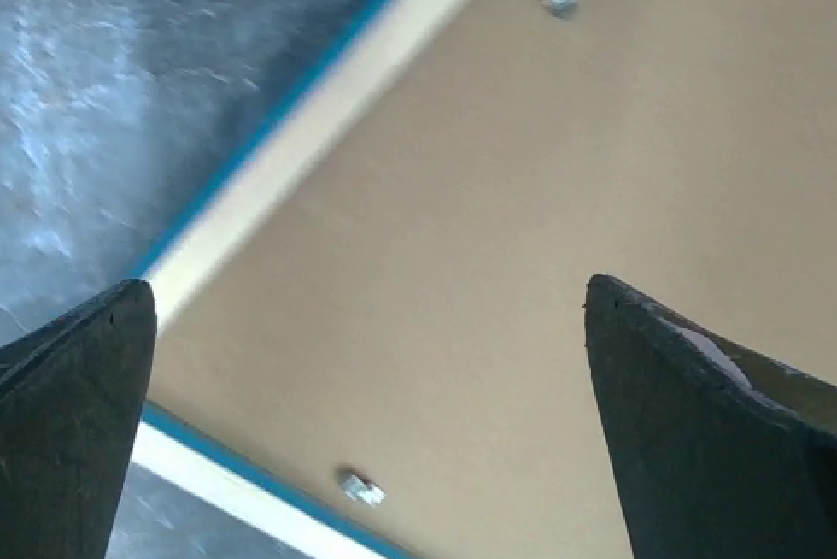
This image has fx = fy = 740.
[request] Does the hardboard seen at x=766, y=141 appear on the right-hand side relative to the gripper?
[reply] yes
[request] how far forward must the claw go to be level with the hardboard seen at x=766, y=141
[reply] 0.109 metres.
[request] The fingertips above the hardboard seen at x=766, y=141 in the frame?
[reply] No.
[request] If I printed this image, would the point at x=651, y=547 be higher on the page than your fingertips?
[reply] No.
